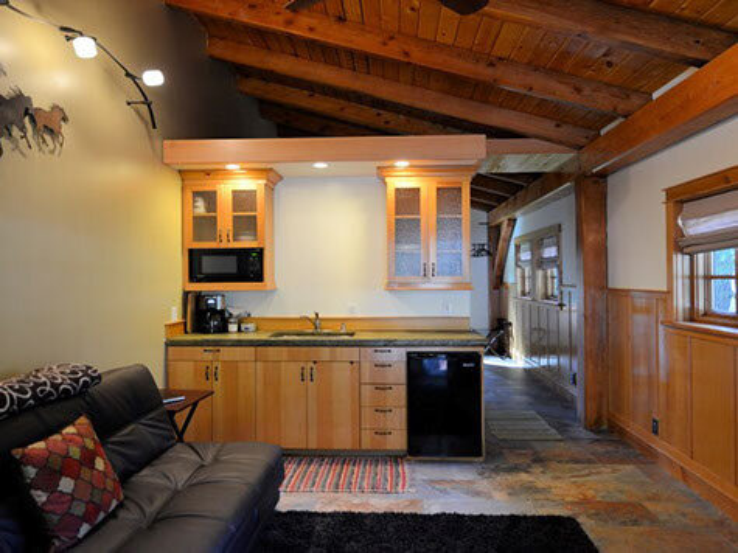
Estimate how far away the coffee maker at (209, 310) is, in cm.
380.5
